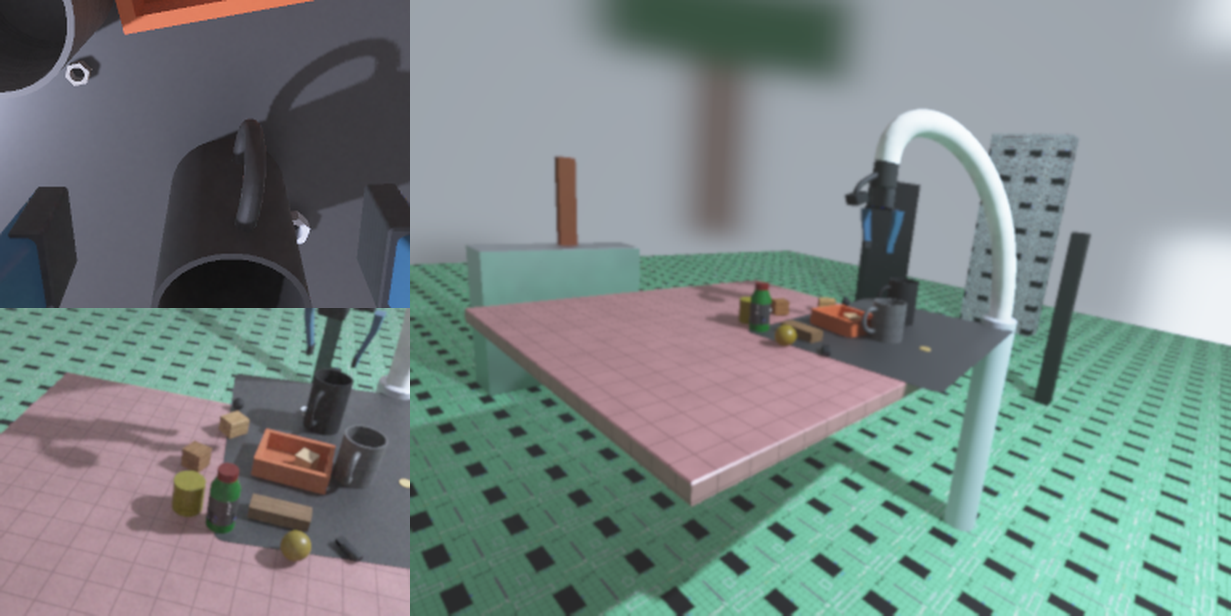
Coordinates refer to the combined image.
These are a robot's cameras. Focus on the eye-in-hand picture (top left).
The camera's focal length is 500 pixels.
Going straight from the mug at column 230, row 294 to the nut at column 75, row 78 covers 16 centimetres.
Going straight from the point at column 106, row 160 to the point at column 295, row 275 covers 15 centimetres.
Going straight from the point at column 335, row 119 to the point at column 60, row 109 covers 17 centimetres.
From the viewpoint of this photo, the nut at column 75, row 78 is 30 centimetres away.
